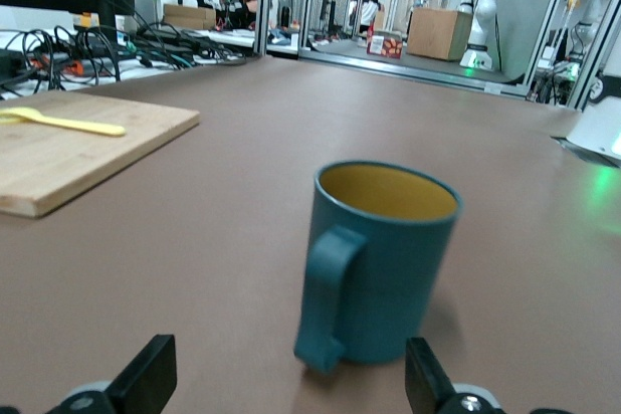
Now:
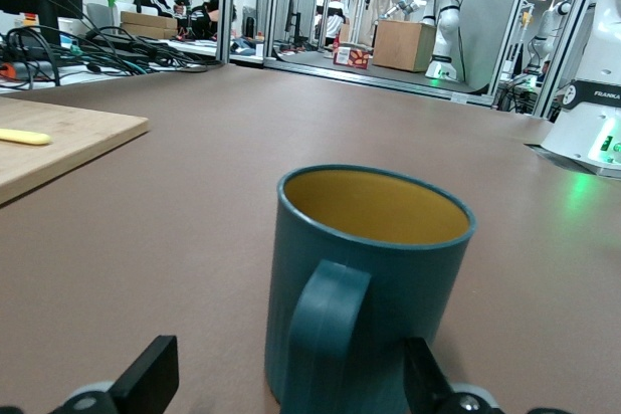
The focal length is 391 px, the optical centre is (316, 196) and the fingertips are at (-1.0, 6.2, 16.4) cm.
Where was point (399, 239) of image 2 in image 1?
[400, 217]
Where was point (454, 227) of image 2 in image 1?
[444, 209]
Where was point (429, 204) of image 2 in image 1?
[430, 192]
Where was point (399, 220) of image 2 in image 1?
[406, 204]
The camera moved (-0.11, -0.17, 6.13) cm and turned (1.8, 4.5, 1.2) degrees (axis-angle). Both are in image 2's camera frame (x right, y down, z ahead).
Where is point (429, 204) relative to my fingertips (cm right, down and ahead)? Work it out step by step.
Same point in image 1: (430, 192)
Lens distortion: small
With the camera's turn undone = (430, 192) rotated by (-1.8, -4.5, -1.2) degrees = (397, 202)
Parallax in x = 397 − 429 = -32 px
Pixels from centre = 397 − 316 = 81 px
Depth = (focal length × move right − pixels from centre × move ahead) ÷ parallax = (391 × (-0.11) − 81 × 6.13) ÷ (-32) = (-43.01 − 496.53) ÷ (-32) = -539.54 ÷ (-32) = 16.9 cm
Right of the camera = (x − centre x) × depth ÷ focal length = (429 − 316) × 16.9 ÷ 391 = 4.9 cm
Down from the camera = (y − centre y) × depth ÷ focal length = (204 − 196) × 16.9 ÷ 391 = 0.3 cm
Offset = (right, down, depth) − fingertips = (4.9, 0.3, 16.9) − (-1.0, 6.2, 16.4) = (5.9, -5.9, 0.5) cm
Is that point where the fingertips would close? no
